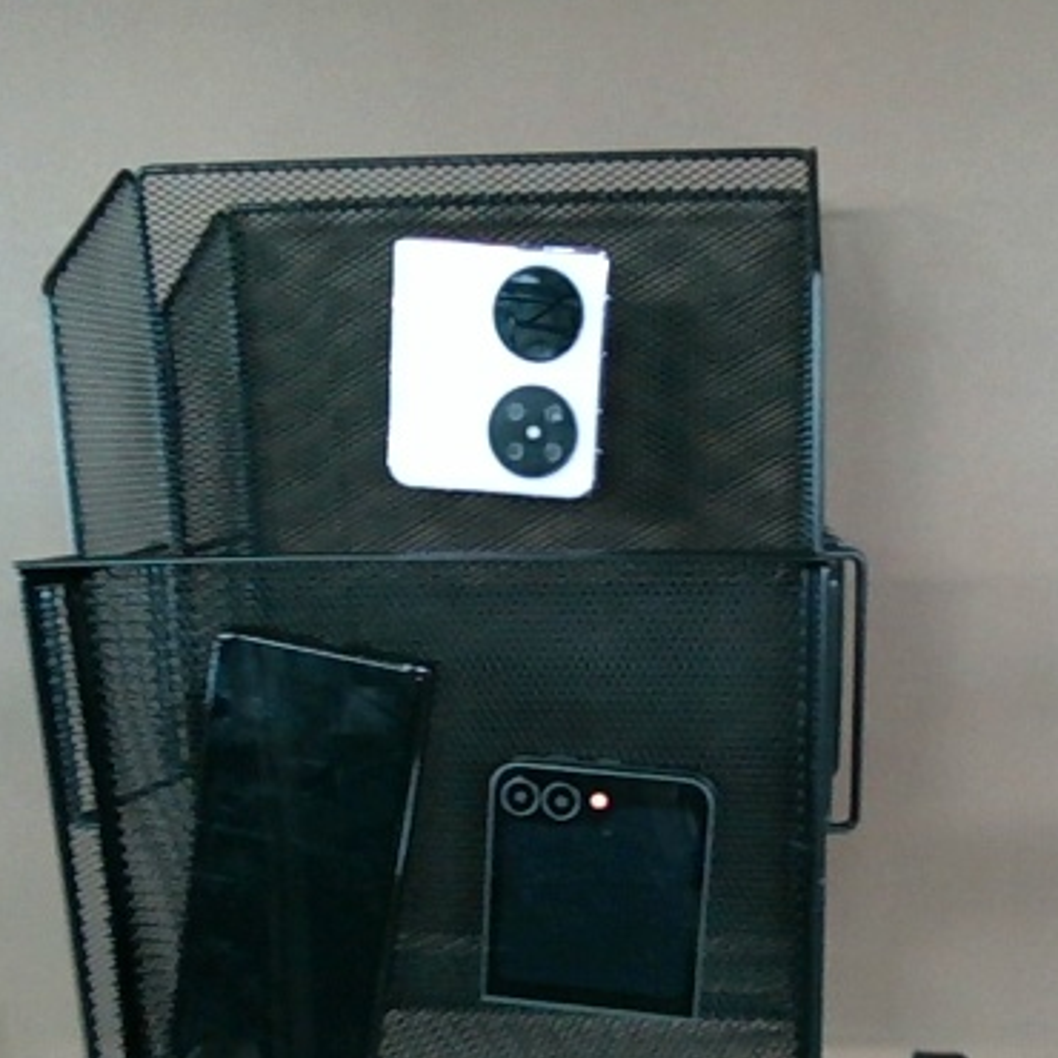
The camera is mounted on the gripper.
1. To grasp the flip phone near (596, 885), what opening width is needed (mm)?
I'd put it at 73 mm.
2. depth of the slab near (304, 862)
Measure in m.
Approximately 0.371 m.
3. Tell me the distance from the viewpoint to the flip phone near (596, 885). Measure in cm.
Roughly 35.7 cm.
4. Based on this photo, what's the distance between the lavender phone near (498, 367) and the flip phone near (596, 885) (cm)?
Approximately 17.8 cm.
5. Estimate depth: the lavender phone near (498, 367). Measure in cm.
Somewhere near 38.0 cm.
